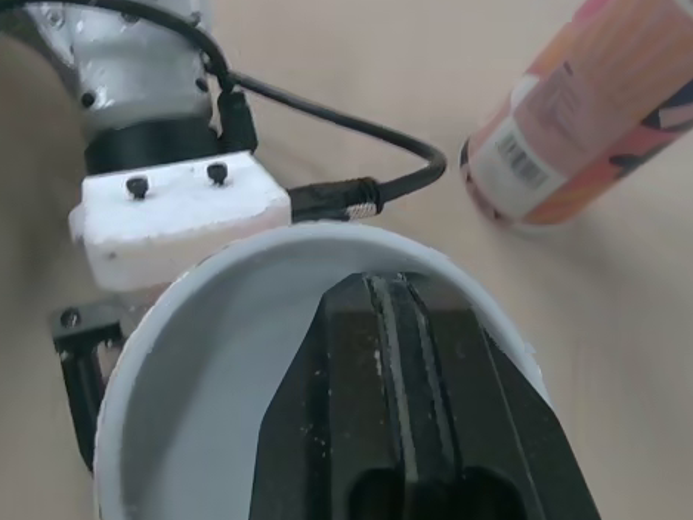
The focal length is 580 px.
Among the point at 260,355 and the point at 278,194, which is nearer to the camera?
the point at 260,355

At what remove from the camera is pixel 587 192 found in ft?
0.883

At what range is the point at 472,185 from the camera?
313 millimetres

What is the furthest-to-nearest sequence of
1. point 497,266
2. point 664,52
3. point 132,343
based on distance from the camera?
point 497,266 → point 664,52 → point 132,343

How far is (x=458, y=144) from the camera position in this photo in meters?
0.326

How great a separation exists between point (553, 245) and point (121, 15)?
0.241 m

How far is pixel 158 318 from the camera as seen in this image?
0.080 metres

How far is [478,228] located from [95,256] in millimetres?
217

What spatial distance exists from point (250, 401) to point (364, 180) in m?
0.105

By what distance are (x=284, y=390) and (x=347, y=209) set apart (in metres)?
0.115

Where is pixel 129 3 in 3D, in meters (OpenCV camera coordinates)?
(-0.073, -0.086, 0.189)

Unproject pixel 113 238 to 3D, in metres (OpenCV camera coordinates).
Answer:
(-0.055, -0.005, 0.136)

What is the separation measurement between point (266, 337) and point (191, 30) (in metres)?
0.150

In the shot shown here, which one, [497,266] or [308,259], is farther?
[497,266]

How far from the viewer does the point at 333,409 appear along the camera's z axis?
0.202ft

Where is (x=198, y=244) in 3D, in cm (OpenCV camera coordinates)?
(-3.6, -0.4, 14.3)

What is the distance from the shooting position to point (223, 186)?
6.21 inches

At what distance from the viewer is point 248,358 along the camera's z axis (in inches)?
3.77

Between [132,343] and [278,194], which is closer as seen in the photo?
[132,343]

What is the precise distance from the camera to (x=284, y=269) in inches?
3.70

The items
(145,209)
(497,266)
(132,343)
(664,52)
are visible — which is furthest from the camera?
(497,266)

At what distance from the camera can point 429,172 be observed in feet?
0.679

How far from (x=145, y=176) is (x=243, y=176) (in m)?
0.028
